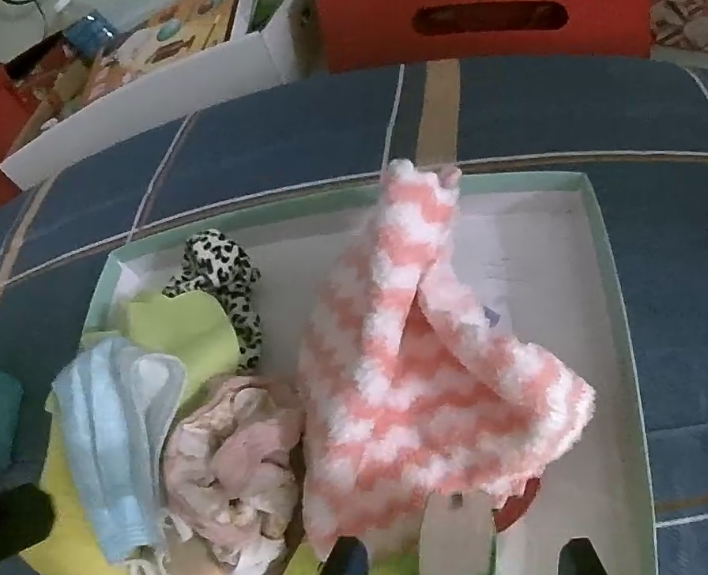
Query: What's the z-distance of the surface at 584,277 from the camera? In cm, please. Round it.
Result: I'd say 22 cm.
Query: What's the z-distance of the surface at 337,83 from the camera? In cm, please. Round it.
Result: I'd say 39 cm.
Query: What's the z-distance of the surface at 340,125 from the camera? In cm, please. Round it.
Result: I'd say 35 cm.
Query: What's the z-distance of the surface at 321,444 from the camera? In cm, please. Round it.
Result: I'd say 16 cm.
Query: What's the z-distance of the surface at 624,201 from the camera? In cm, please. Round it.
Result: I'd say 24 cm.
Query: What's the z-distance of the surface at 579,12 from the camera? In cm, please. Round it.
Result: I'd say 40 cm.
